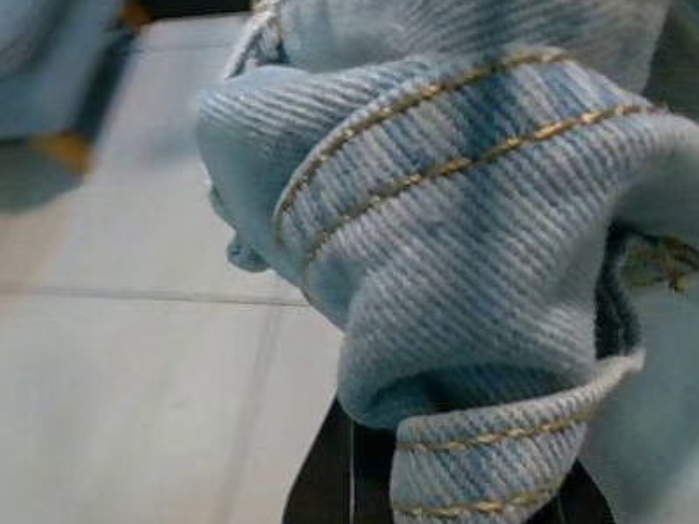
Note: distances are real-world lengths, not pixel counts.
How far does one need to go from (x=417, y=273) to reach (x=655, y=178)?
0.95 inches

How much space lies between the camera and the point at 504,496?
2.45 inches

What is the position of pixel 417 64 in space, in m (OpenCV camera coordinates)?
(0.006, -0.018, 0.065)

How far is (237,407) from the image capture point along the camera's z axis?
91.5cm

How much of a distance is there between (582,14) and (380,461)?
1.79 inches

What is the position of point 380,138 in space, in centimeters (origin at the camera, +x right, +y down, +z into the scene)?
(0.3, -1.1, 6.5)

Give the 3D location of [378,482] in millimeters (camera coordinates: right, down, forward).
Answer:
(3, 21, 70)

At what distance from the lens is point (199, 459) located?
897 mm

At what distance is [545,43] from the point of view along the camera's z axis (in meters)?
0.06

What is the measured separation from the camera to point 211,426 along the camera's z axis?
35.90 inches

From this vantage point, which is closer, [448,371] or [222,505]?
[448,371]

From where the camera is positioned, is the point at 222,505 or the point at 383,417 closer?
the point at 383,417

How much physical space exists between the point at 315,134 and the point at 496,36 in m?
0.02

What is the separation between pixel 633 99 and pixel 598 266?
1.5cm

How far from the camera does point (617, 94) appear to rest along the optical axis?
0.06 m

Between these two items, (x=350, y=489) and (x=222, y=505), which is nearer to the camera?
(x=350, y=489)

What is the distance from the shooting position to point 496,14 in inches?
2.45

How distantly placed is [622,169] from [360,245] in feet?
0.08

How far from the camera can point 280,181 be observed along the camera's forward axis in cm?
7.5

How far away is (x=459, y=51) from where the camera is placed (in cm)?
6.4
